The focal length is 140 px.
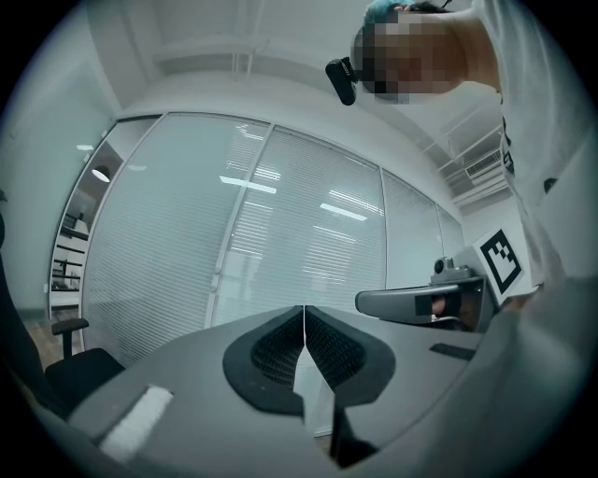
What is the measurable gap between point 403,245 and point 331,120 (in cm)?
141.6

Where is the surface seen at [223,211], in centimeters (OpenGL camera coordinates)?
(-43.5, 15.2, -73.0)

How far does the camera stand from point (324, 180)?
3.238 ft

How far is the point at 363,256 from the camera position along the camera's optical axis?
0.927 metres

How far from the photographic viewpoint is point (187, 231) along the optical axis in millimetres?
646

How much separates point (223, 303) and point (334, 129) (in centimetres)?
168.0

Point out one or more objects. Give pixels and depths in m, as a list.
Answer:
- blinds (281, 244): 0.791 m

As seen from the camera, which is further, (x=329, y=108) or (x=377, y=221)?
(x=329, y=108)

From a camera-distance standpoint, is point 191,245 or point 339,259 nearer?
point 191,245

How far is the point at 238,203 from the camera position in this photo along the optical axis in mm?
760

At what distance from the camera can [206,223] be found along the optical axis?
2.259ft

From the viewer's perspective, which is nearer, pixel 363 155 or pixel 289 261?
pixel 289 261

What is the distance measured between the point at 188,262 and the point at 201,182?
0.484 meters

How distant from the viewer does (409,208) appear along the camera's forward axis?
1226mm

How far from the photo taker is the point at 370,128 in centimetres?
138.7

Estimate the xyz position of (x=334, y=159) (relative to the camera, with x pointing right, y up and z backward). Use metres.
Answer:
(0.277, 0.667, -1.076)

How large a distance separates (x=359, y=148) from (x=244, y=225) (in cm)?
128.4

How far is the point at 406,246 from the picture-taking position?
1088mm
